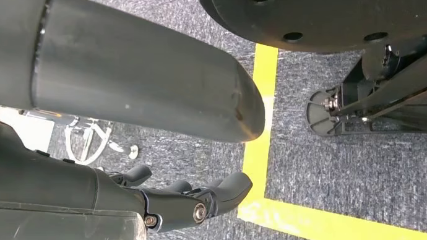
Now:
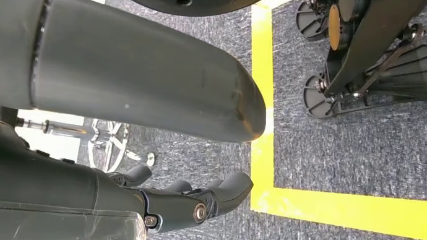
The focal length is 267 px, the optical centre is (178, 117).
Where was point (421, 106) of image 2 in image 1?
[424, 137]
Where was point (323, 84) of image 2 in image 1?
[332, 103]
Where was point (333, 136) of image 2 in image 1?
[332, 155]
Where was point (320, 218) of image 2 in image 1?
[308, 234]
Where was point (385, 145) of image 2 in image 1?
[383, 171]
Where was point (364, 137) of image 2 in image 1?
[363, 161]
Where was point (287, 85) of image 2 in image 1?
[289, 95]
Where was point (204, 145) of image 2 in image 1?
[194, 145]
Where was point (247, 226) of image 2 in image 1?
[232, 233]
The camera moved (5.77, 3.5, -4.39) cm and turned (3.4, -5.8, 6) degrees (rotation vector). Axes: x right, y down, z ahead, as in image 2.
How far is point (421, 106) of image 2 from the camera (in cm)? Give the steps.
Same point in image 1: (424, 137)
Lens distortion: small
Without the rotation = (424, 137) rotated by (-3.4, 5.8, -6) degrees = (482, 126)
Parallax in x = 482 - 421 = 61 px
Pixels from centre = 482 - 178 = 304 px
Depth = (focal length × move right - pixels from centre × move ahead) / parallax = (267 × 5.77 - 304 × (-4.39)) / 61 = (1540.59 - (-1334.56)) / 61 = 2875.15 / 61 = 47.1 cm
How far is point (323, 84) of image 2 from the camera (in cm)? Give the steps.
Same point in image 1: (332, 103)
Lens distortion: small
Without the rotation = (332, 103) rotated by (-3.4, 5.8, -6) degrees = (368, 100)
Parallax in x = 368 - 323 = 45 px
Pixels from centre = 368 - 178 = 190 px
Depth = (focal length × move right - pixels from centre × move ahead) / parallax = (267 × 5.77 - 190 × (-4.39)) / 45 = (1540.59 - (-834.1)) / 45 = 2374.69 / 45 = 52.8 cm
